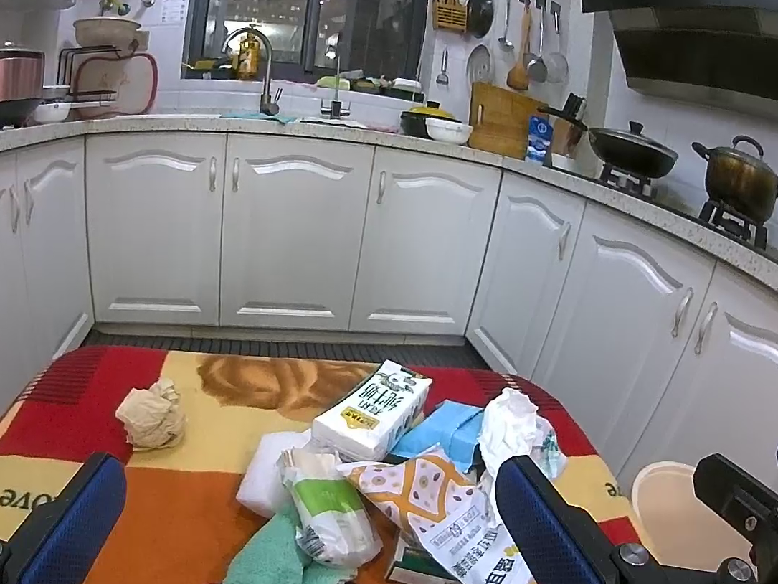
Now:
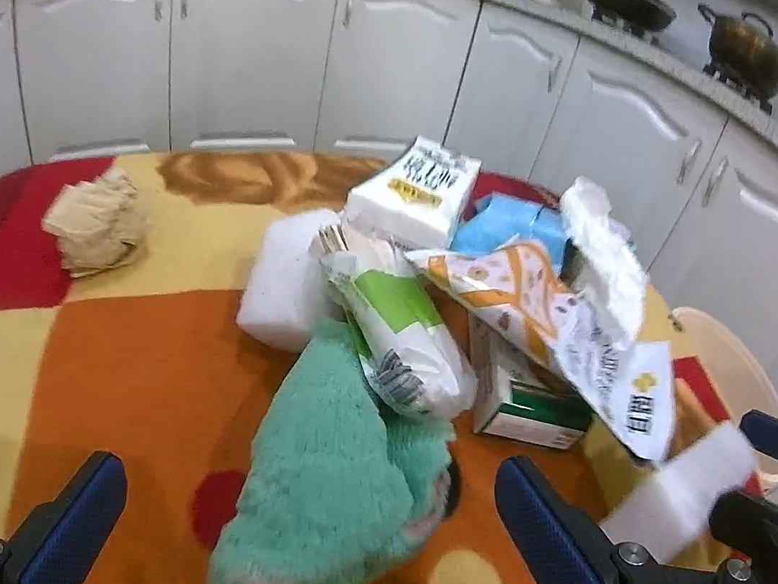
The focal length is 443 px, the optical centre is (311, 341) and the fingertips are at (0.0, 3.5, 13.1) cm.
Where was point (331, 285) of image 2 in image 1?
[284, 485]
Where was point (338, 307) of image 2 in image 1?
[290, 497]
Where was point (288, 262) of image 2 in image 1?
[268, 465]
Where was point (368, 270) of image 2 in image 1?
[304, 479]
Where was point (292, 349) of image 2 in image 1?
[267, 518]
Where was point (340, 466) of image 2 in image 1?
[266, 582]
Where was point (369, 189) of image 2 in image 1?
[327, 417]
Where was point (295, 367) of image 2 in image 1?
[260, 530]
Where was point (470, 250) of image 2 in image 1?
[406, 454]
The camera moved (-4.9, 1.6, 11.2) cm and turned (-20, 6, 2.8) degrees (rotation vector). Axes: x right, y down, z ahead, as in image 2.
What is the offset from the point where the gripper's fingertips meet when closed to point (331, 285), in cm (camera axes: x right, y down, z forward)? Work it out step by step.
Match in image 1: (284, 485)
Lens distortion: small
With the camera's turn undone = (284, 485) rotated by (20, -6, -2.8) degrees = (242, 328)
Disparity in x = 242 - 331 = -89 px
Pixels from centre = 242 - 311 = -69 px
Depth = (focal length * move right - pixels from centre * move ahead) / disparity = (443 * (-4.9) - (-69) * 11.2) / (-89) = (-2170.7 - (-772.8)) / (-89) = -1397.9 / (-89) = 15.7 cm
Right of the camera = (x - centre x) * depth / focal length = (331 - 311) * 15.7 / 443 = 0.7 cm
Down from the camera = (y - centre y) * depth / focal length = (285 - 341) * 15.7 / 443 = -2.0 cm
From the fingertips = (right, down, depth) - fingertips = (0.7, -2.0, 15.7) - (0.0, 3.5, 13.1) = (0.7, -5.5, 2.6) cm
Between the fingers? no
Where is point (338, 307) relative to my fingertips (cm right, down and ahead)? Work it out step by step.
Match in image 1: (290, 497)
Lens distortion: small
With the camera's turn undone = (290, 497) rotated by (20, -6, -2.8) degrees = (249, 339)
Disparity in x = 249 - 338 = -89 px
Pixels from centre = 249 - 311 = -62 px
Depth = (focal length * move right - pixels from centre * move ahead) / disparity = (443 * (-4.9) - (-62) * 11.2) / (-89) = (-2170.7 - (-694.4)) / (-89) = -1476.3 / (-89) = 16.6 cm
Right of the camera = (x - centre x) * depth / focal length = (338 - 311) * 16.6 / 443 = 1.0 cm
Down from the camera = (y - centre y) * depth / focal length = (307 - 341) * 16.6 / 443 = -1.3 cm
From the fingertips = (right, down, depth) - fingertips = (1.0, -1.3, 16.6) - (0.0, 3.5, 13.1) = (1.0, -4.8, 3.5) cm
Between the fingers? no
